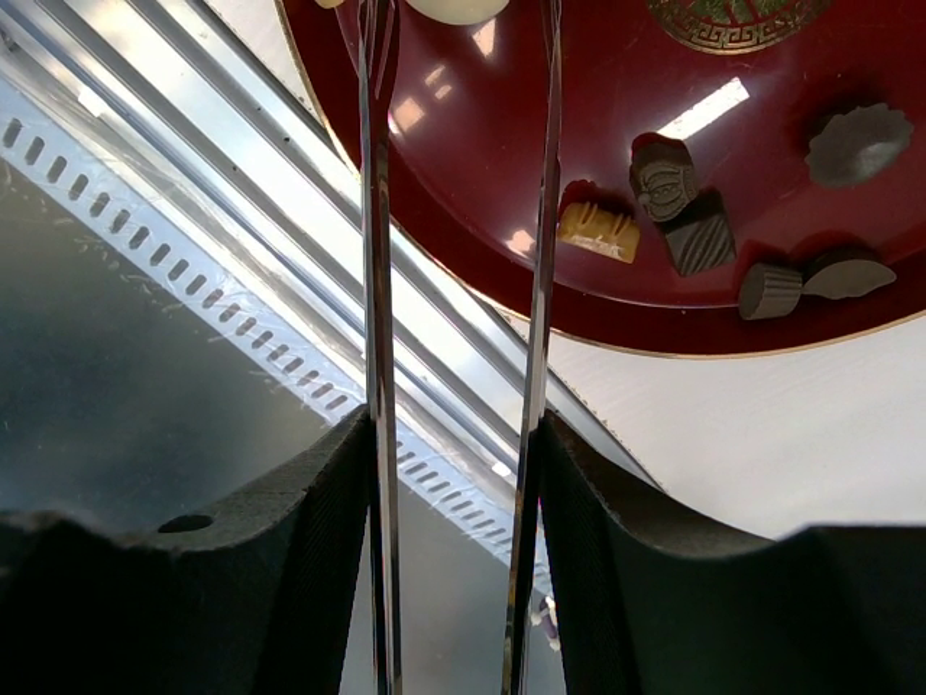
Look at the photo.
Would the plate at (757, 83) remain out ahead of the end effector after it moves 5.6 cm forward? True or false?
true
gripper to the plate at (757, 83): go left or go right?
right
